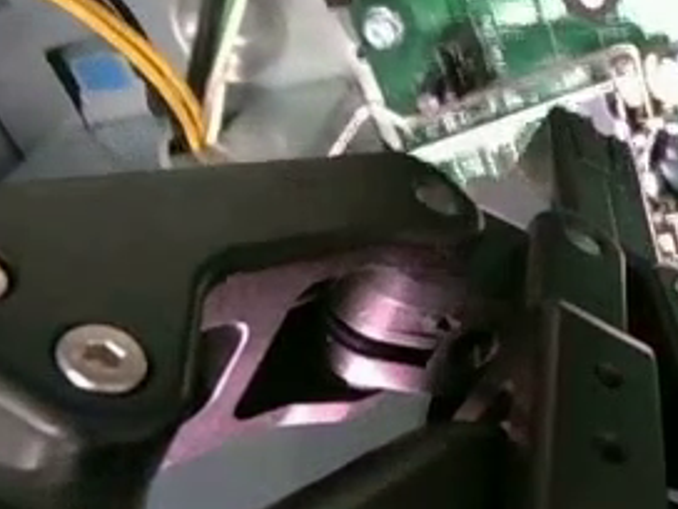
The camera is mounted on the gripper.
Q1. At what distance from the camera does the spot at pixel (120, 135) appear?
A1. Judging by eye, the spot at pixel (120, 135) is 24.9 cm from the camera.

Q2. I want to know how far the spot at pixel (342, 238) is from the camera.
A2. The spot at pixel (342, 238) has a depth from the camera of 10.3 cm.

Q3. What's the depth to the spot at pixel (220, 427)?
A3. In camera coordinates, the spot at pixel (220, 427) has a depth of 10.4 cm.

